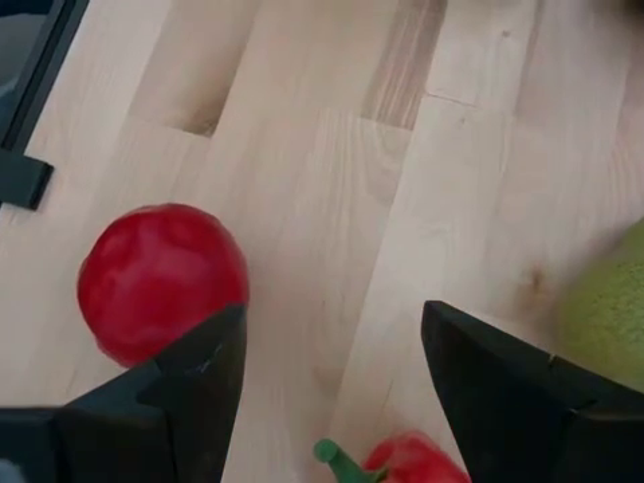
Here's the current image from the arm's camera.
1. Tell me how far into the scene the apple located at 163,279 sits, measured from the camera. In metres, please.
0.145
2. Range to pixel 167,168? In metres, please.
0.208
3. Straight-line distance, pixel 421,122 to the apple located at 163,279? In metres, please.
0.143
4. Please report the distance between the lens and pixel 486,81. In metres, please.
0.220
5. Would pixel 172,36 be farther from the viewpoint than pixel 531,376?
yep
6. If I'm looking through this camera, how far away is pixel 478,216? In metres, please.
0.207
